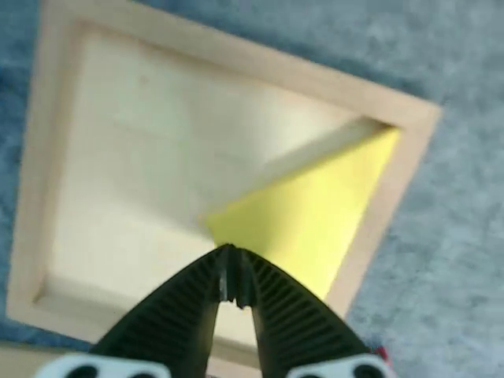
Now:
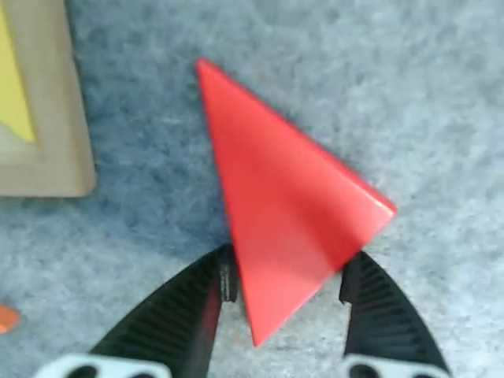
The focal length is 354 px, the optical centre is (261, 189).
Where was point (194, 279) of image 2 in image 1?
on the gripper
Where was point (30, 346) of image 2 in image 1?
out of view
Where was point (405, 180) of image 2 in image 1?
out of view
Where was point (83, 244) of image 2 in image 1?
out of view
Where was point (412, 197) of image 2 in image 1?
out of view
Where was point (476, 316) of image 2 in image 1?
out of view
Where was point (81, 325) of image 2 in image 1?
out of view
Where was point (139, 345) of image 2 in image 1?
on the gripper
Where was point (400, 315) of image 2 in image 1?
on the gripper
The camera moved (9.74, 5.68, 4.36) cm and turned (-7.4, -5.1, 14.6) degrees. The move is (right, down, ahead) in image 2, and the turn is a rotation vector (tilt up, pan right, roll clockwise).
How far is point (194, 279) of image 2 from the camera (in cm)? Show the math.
In image 1: it moves with the camera, so can't triangulate
Depth ≈ 10.1 cm
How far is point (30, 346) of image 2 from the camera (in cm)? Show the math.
In image 1: out of view, so can't triangulate
Depth ≈ 14.1 cm
